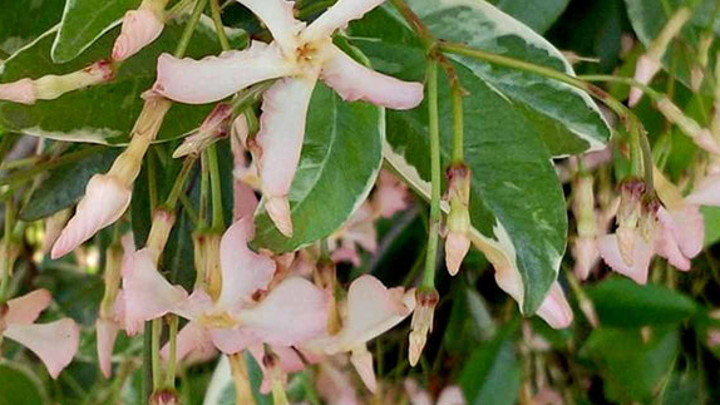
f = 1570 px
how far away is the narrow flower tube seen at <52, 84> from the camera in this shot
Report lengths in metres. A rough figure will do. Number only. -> 0.15
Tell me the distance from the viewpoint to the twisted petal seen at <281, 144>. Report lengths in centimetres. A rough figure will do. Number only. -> 15
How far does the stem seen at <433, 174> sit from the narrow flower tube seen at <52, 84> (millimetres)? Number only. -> 38
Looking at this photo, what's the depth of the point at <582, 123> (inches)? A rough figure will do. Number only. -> 7
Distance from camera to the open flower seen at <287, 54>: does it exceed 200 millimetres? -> no
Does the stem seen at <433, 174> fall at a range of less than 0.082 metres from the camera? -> no
